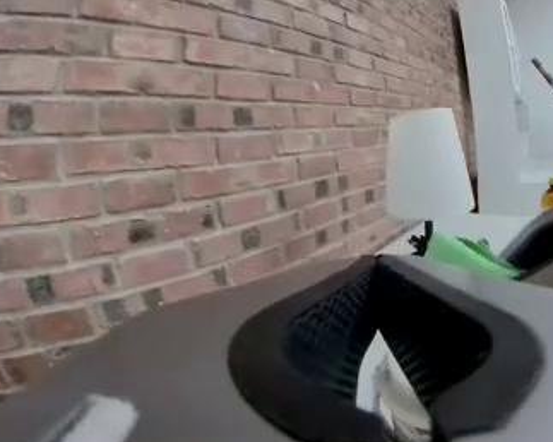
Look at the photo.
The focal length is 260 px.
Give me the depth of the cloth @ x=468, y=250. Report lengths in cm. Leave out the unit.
16.3
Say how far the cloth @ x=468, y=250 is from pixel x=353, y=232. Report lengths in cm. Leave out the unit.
55.0
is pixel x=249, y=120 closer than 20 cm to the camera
no
